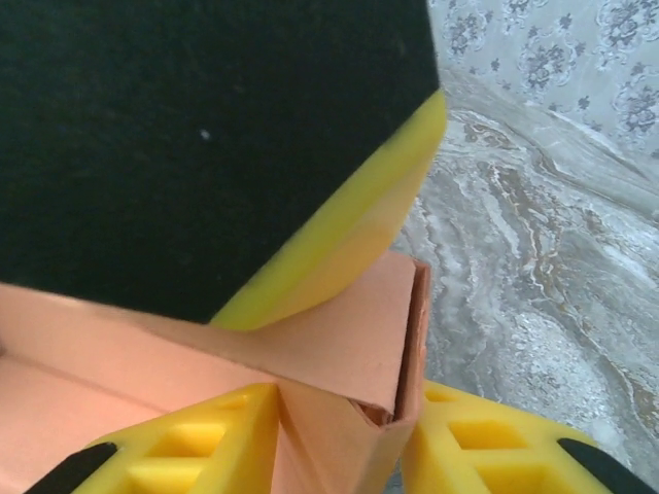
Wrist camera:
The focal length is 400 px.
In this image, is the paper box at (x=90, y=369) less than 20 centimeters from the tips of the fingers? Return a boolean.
true
